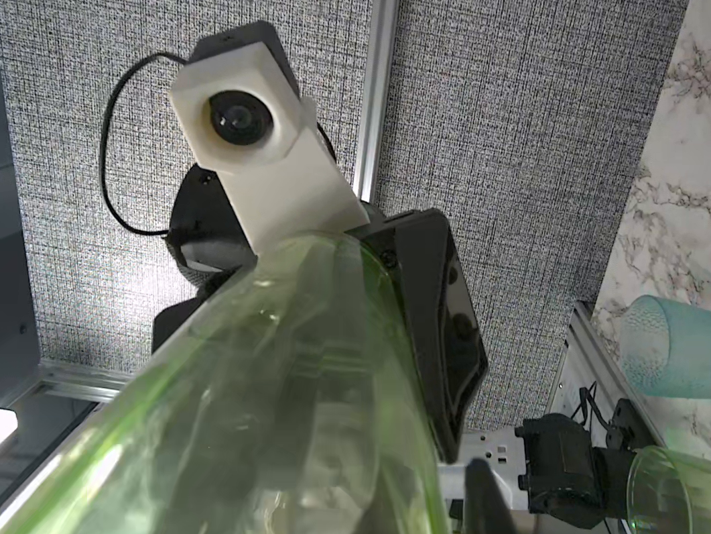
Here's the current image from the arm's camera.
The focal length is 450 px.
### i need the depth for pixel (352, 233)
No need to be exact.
The depth is 192 mm.

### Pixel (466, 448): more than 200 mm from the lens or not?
Yes.

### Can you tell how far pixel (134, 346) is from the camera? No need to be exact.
Depth: 894 mm.

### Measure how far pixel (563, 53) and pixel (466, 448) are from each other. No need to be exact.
It comes to 515 mm.

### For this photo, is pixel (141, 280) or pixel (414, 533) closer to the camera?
Should be pixel (414, 533).

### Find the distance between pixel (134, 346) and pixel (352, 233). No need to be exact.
About 812 mm, straight-line.

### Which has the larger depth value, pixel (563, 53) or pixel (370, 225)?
It would be pixel (563, 53).

